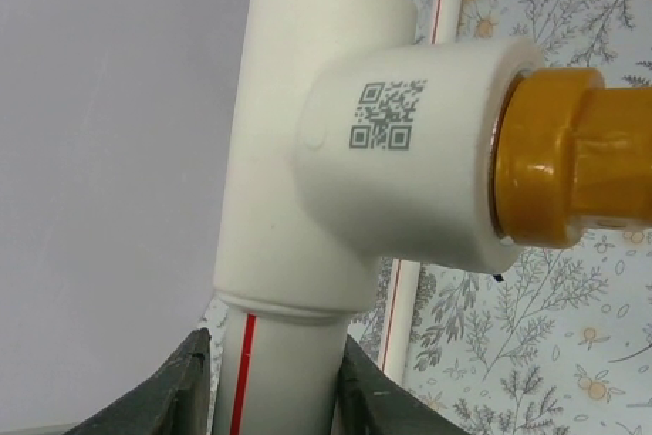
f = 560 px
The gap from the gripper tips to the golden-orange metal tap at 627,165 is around 10 cm.
